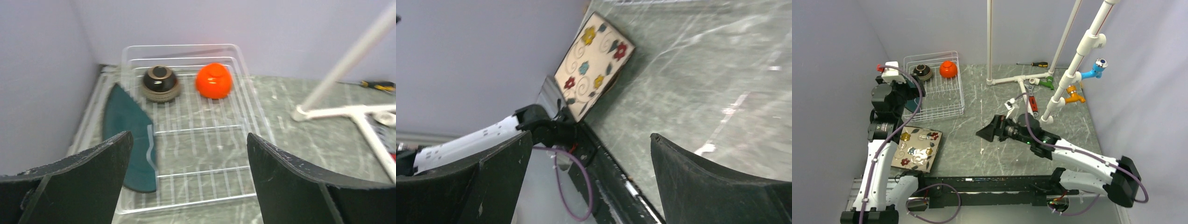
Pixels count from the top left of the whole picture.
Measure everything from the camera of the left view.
1. 7cm of clearance, enough for the orange bowl at x=214, y=80?
[1] Yes
[2] No
[2] No
2. Which has the larger depth value, the dark teal plate at x=123, y=116 or the dark brown bowl at x=160, y=83?
[1] the dark brown bowl
[2] the dark teal plate
[1] the dark brown bowl
